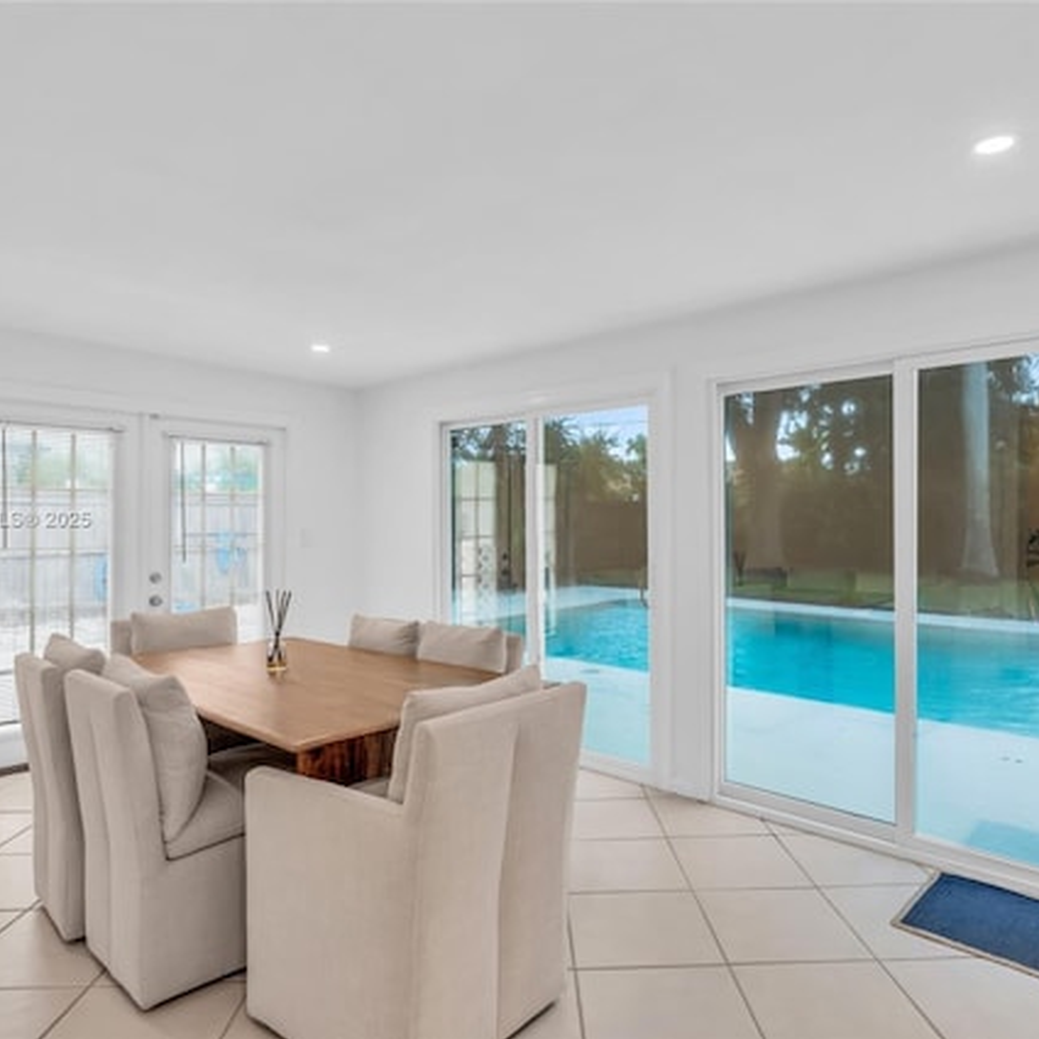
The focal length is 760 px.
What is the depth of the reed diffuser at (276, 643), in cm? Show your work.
Edges: (279, 589), (279, 673)
Physical size ≈ 34.9 cm
Apparent size = 673 - 589 = 84 px
Depth = focal length · physical size / apparent size = 760 · 34.9 / 84 = 315.8 cm
